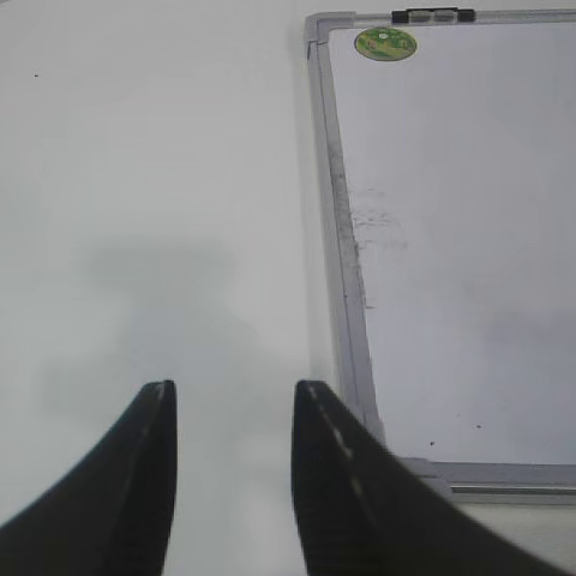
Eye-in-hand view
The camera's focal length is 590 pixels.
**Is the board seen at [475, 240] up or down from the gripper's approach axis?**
down

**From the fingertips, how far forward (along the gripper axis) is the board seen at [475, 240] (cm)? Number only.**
27.3

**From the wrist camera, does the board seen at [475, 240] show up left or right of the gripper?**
right

